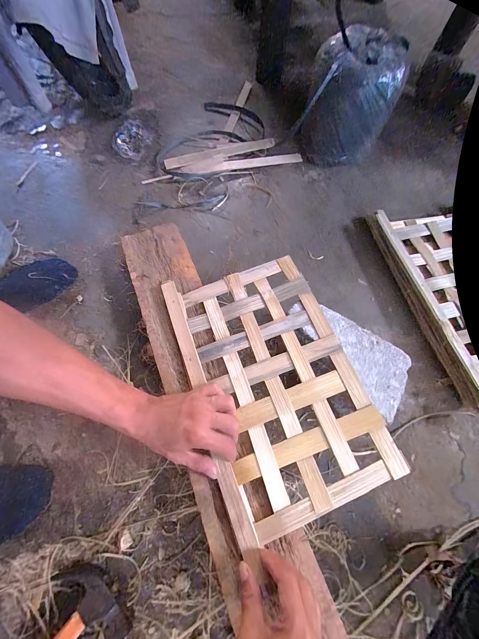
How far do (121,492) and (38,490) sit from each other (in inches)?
4.57

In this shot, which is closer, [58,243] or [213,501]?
[213,501]

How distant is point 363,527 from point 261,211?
1.946 feet

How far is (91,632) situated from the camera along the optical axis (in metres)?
0.293

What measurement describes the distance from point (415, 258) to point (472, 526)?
1.392 ft

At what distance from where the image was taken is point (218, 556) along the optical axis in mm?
289

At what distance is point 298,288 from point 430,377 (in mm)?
277

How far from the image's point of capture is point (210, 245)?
1.699 ft

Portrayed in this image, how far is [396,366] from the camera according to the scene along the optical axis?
0.363 m

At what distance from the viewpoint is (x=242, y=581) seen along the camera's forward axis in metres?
0.267

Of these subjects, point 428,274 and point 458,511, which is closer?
point 458,511

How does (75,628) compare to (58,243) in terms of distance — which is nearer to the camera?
(75,628)

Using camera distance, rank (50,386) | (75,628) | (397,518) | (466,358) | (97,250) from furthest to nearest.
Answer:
(97,250)
(466,358)
(397,518)
(75,628)
(50,386)

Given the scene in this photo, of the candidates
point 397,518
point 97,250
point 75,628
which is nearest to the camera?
point 75,628

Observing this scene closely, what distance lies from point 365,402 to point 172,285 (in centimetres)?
34.0

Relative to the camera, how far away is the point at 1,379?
0.738 feet

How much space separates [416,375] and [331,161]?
0.522 meters

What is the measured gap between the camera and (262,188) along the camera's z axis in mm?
589

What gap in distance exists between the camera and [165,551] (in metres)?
0.325

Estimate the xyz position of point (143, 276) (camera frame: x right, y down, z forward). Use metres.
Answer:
(-0.170, -0.076, 0.433)

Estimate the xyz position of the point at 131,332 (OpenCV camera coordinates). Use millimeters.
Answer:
(-195, 23, 444)

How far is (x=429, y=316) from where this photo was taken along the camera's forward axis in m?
0.423

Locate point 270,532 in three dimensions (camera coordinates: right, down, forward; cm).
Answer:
(3.7, 25.2, 29.0)
